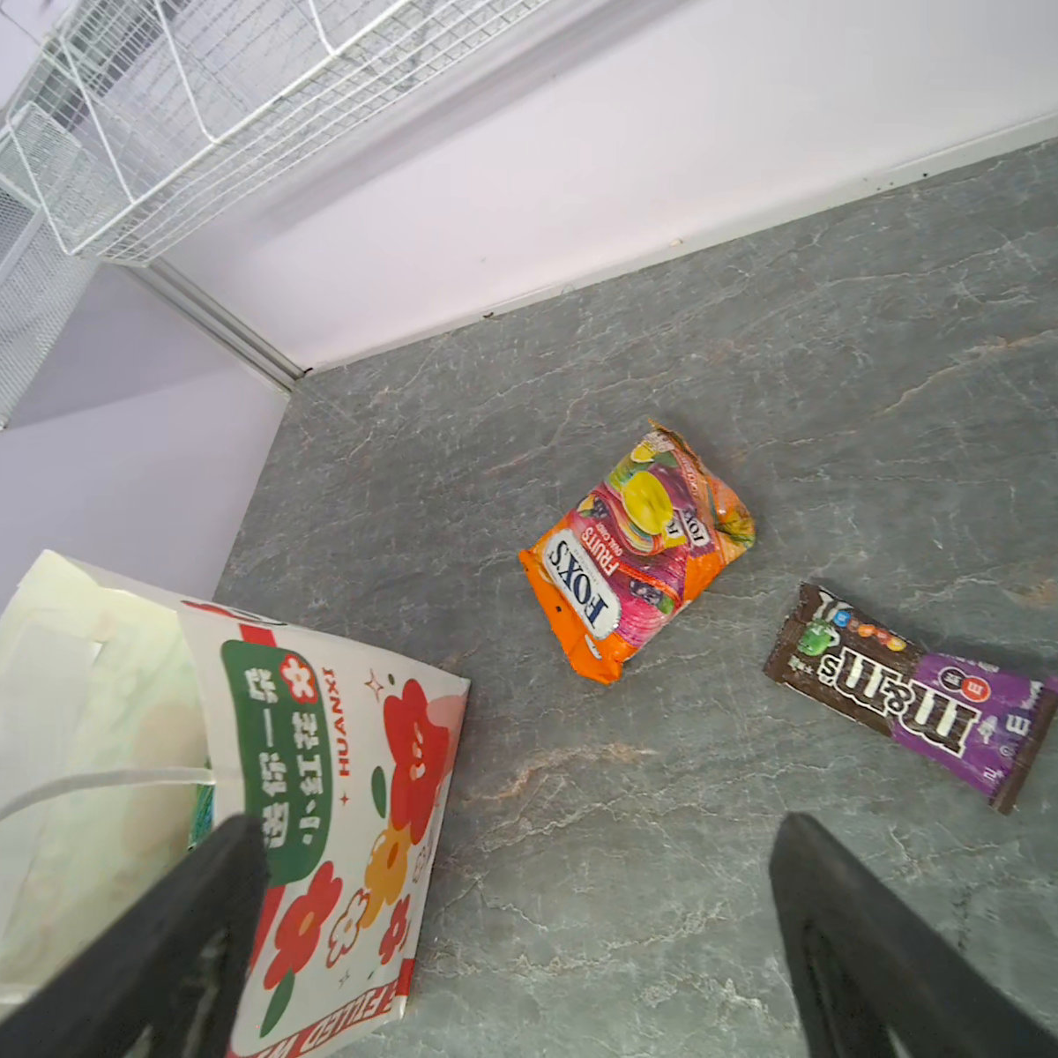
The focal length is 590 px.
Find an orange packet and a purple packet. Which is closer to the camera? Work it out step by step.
Orange packet: at (639, 548), depth: about 40.0 cm
Purple packet: at (968, 714), depth: about 28.4 cm
Compare the depths: 28.4 < 40.0
Answer: purple packet
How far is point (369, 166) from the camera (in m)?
0.583
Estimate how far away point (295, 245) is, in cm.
69.1
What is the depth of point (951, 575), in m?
0.331
